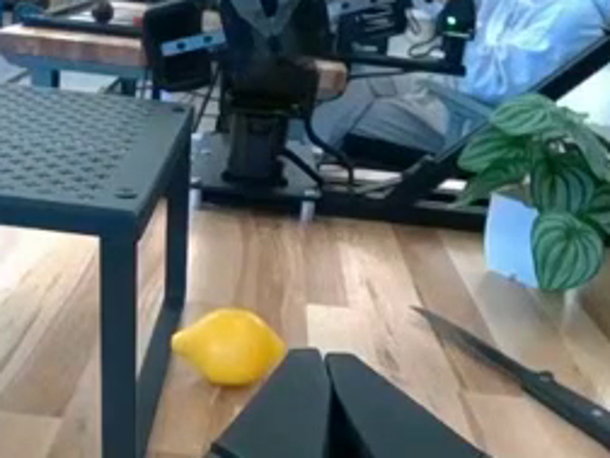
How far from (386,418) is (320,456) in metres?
0.012

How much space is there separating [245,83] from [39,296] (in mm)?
291

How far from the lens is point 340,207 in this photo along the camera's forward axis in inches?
33.52

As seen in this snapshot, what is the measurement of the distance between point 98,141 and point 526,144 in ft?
1.268

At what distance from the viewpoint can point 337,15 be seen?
23.72 inches

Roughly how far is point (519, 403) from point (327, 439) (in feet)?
1.548

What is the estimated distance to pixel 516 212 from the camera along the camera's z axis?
0.731 m

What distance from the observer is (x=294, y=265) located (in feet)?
2.308

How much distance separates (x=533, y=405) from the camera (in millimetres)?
521

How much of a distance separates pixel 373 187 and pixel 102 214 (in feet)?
1.851

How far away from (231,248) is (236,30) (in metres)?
0.217

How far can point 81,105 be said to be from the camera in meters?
0.507

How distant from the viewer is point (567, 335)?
0.640m

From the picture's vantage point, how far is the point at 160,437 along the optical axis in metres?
0.416

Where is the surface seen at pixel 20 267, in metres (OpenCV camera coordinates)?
(-0.231, 0.031, 0.620)

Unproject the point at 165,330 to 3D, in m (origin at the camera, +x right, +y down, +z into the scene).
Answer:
(-0.093, 0.068, 0.514)

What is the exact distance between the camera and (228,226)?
781 millimetres

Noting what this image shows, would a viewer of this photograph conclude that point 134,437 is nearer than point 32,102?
Yes

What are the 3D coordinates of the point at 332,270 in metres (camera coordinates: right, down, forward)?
(0.023, 0.037, 0.703)
